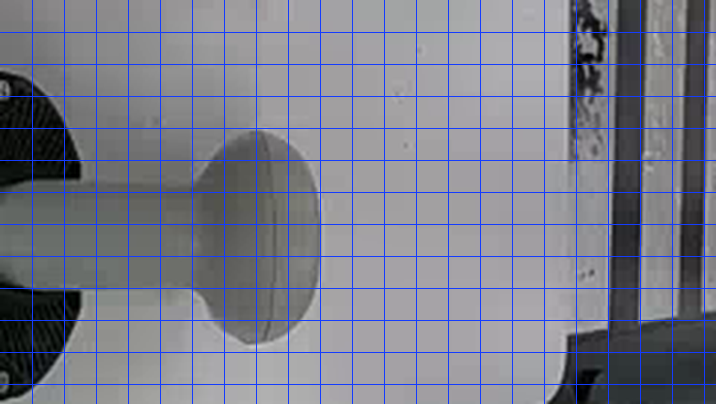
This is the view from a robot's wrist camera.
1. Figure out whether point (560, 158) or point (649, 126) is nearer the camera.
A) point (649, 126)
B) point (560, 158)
B) point (560, 158)
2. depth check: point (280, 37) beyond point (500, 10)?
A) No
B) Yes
A) No
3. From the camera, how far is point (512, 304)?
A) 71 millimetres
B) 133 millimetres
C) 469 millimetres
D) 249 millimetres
C) 469 millimetres
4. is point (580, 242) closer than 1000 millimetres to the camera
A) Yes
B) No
B) No
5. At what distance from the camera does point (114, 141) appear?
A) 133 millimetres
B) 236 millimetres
B) 236 millimetres
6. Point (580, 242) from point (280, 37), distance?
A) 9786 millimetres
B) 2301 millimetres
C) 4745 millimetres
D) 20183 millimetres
B) 2301 millimetres
